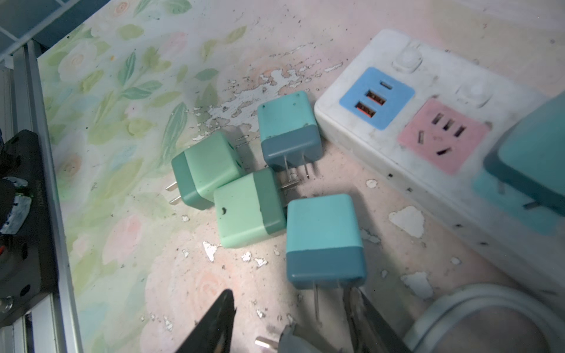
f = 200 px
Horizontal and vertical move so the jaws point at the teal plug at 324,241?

Right by 0.021m, then up by 0.013m

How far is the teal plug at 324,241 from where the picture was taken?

0.108m

